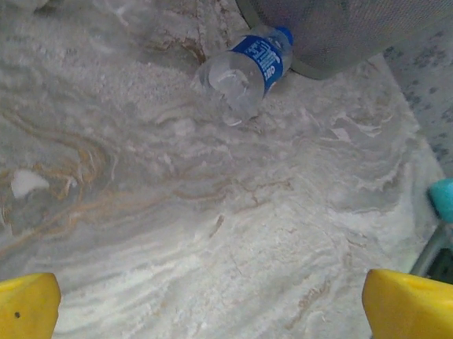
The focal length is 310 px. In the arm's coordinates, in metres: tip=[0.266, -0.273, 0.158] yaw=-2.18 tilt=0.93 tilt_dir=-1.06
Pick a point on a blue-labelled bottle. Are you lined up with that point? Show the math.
Blue-labelled bottle: pixel (252, 63)
Going straight down, the gripper lands at: (103, 287)
Error right in the picture ≈ 0.088 m
Error up in the picture ≈ 0.178 m
Picture right, in the arm's axes = (cos(yaw), sin(yaw)) = (cos(-2.18), sin(-2.18)) = (-0.572, -0.820)
Picture up, in the arm's axes = (-sin(yaw), cos(yaw)) = (0.820, -0.572)
Move = error right * picture right + error up * picture up = 0.088 * (-0.572, -0.820) + 0.178 * (0.820, -0.572) = (0.096, -0.174) m
Goal = tip + move = (0.266, -0.273) + (0.096, -0.174) = (0.362, -0.447) m
Length of the move = sqrt(0.096^2 + (-0.174)^2) = 0.199 m
Lined up (within 0.02 m)? 0.199 >= 0.02, so no
